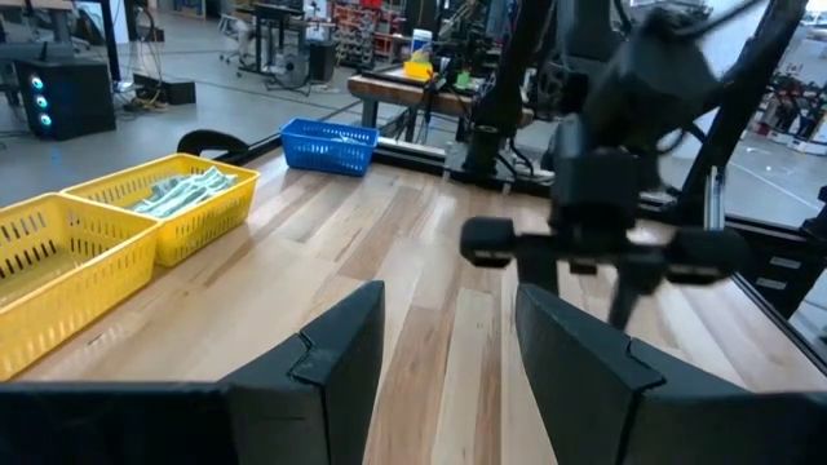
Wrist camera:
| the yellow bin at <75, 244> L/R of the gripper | Left. |
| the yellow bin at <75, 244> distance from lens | 375 mm. |
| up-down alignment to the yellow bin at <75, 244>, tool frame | 80 mm down. |
